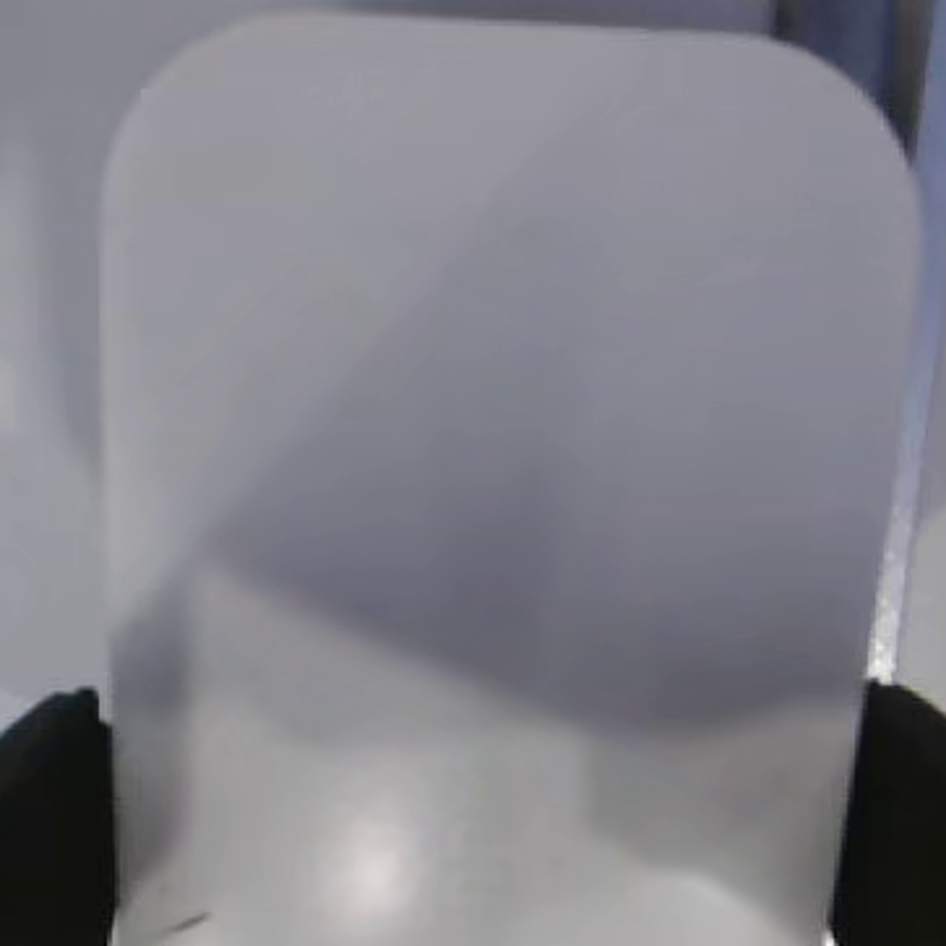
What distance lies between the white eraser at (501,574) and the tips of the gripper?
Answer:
Around 30 mm, I'd say.
